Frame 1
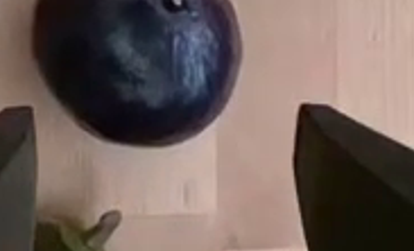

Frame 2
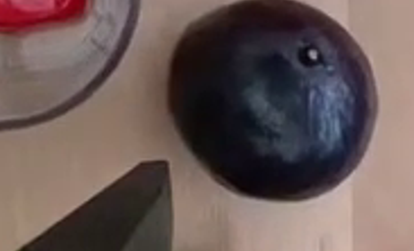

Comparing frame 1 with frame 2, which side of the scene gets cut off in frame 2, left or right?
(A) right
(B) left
A
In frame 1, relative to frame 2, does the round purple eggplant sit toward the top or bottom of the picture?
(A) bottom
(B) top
B
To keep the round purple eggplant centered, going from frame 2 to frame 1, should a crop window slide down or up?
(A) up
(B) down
A
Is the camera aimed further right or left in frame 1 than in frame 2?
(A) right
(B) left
A
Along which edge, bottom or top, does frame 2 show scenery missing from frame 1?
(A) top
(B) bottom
A
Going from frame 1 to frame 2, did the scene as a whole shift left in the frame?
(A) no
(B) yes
A
